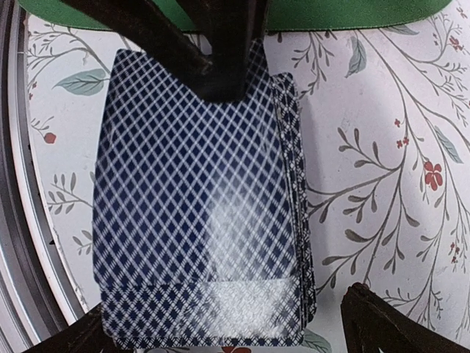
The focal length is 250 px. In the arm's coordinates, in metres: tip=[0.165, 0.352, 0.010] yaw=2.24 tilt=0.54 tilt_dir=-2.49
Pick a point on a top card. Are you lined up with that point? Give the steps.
Top card: at (191, 169)
Where the gripper would land: (239, 303)
Error right in the picture ~ -0.012 m
Error up in the picture ~ 0.051 m
Picture right, in the arm's axes = (cos(yaw), sin(yaw)) = (cos(2.24), sin(2.24)) = (-0.620, 0.784)
Picture up, in the arm's axes = (-sin(yaw), cos(yaw)) = (-0.784, -0.620)
Move = error right * picture right + error up * picture up = -0.012 * (-0.620, 0.784) + 0.051 * (-0.784, -0.620) = (-0.033, -0.041) m
Target = tip + move = (0.165, 0.352) + (-0.033, -0.041) = (0.132, 0.311) m
Distance to move = sqrt((-0.033)**2 + (-0.041)**2) = 0.053 m
Lined up (within 0.02 m)? 0.053 >= 0.02, so no
